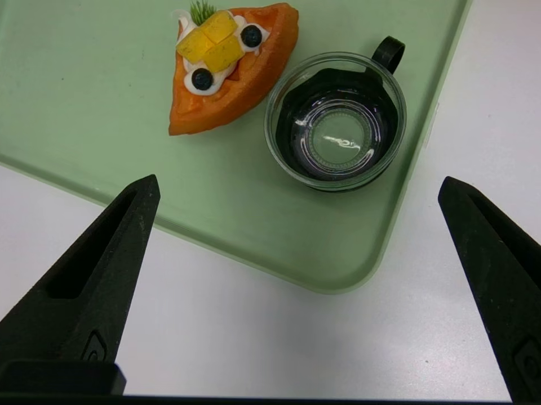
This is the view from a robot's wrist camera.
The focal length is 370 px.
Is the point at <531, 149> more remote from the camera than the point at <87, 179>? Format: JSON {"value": false}
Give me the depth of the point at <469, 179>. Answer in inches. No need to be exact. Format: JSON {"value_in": 9}
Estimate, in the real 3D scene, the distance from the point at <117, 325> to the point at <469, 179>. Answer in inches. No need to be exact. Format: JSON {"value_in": 9}
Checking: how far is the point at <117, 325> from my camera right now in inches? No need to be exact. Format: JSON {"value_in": 3}
